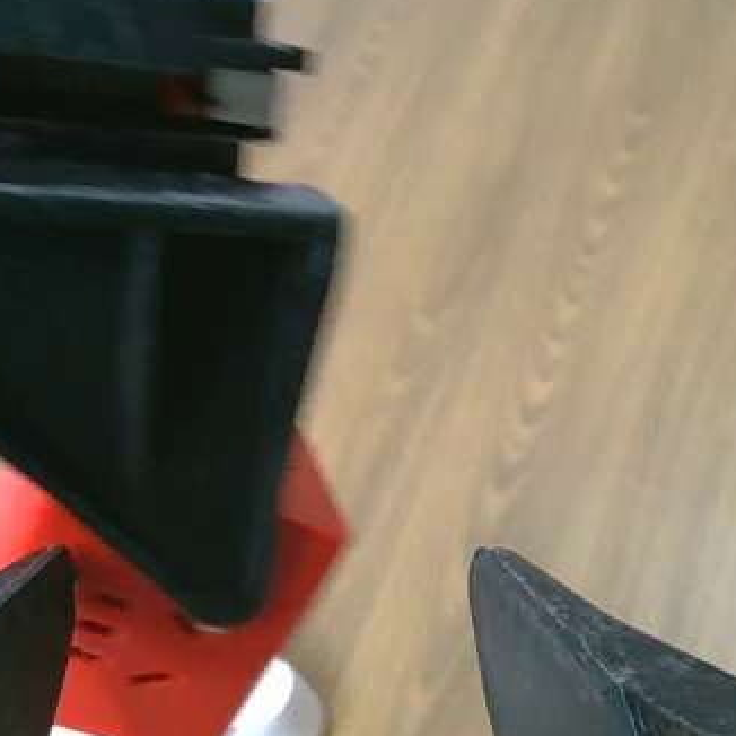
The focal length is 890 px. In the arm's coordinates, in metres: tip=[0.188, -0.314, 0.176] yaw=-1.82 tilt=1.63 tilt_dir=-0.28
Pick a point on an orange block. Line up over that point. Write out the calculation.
Orange block: pixel (156, 685)
Spot straight below the gripper: (271, 562)
Error right in the picture: about -0.034 m
Error up in the picture: about -0.008 m
Picture right, in the arm's axes = (cos(yaw), sin(yaw)) = (cos(-1.82), sin(-1.82)) = (-0.247, -0.969)
Picture up, in the arm's axes = (-sin(yaw), cos(yaw)) = (0.969, -0.247)
Move = error right * picture right + error up * picture up = -0.034 * (-0.247, -0.969) + (-0.008) * (0.969, -0.247) = (0.001, 0.035) m
New position = tip + move = (0.188, -0.314) + (0.001, 0.035) = (0.189, -0.279) m
Length of the move = sqrt(0.001^2 + 0.035^2) = 0.035 m
Lined up before moving (within 0.02 m)? 0.035 >= 0.02, so no
